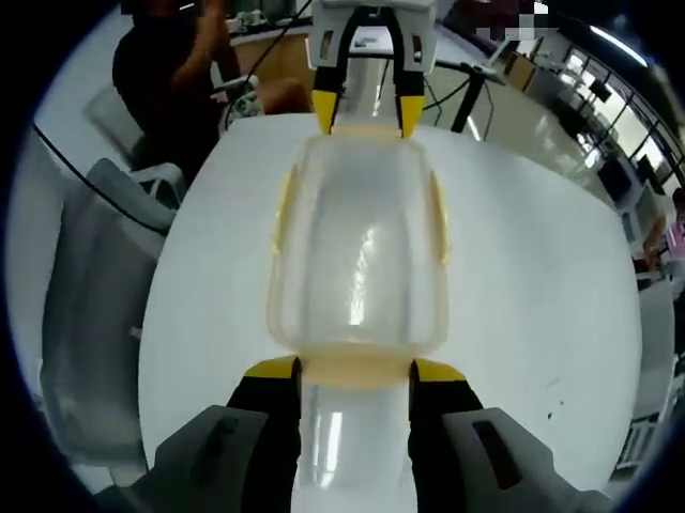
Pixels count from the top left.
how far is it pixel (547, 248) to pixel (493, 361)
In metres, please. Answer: 0.217 metres.
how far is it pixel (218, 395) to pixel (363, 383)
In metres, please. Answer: 0.184 metres.
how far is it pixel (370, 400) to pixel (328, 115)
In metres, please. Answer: 0.267 metres.
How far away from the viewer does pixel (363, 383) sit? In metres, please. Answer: 0.118 metres.
